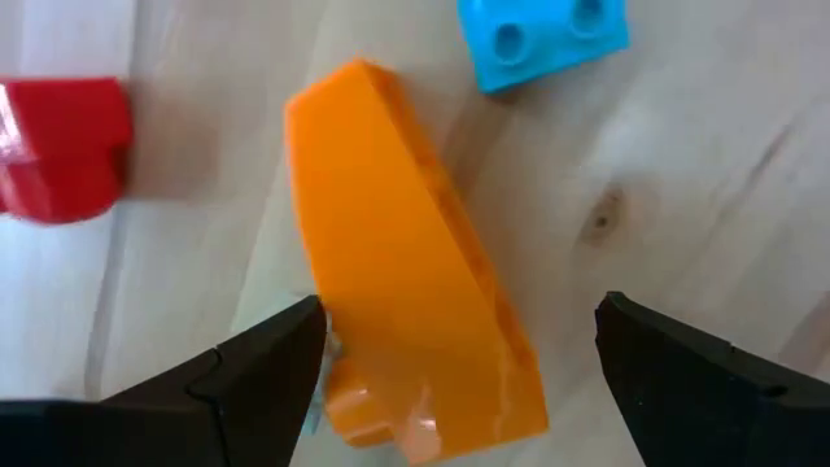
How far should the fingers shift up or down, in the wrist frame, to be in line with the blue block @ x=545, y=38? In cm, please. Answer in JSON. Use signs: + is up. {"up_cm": 6.4}
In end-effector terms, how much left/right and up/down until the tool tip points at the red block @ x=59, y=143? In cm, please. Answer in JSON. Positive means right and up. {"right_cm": -10.2, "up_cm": 4.2}
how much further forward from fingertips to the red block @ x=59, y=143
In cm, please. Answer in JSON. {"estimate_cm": 1.1}
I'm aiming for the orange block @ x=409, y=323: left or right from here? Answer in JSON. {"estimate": "left"}
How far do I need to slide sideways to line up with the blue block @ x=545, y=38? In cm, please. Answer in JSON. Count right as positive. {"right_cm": 1.6}
